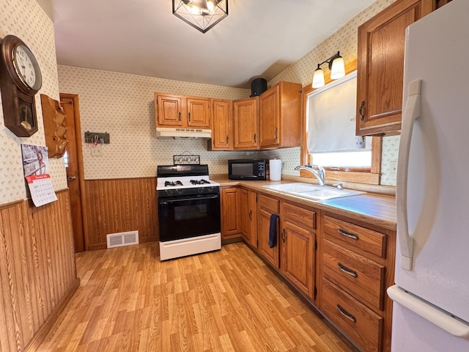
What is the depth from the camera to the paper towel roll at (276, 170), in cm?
278.1
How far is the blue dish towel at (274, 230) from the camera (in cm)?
189.9
